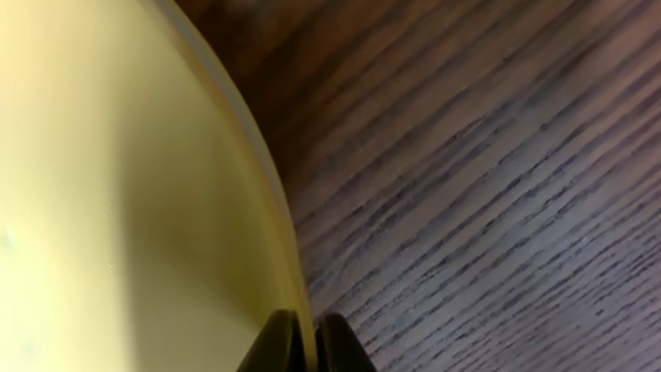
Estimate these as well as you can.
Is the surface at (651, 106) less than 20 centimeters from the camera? Yes.
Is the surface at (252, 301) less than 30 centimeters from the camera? Yes.
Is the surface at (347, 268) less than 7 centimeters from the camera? No.
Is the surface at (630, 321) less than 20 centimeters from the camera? Yes.
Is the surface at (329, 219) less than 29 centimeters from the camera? Yes.
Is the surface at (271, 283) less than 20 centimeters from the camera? Yes.
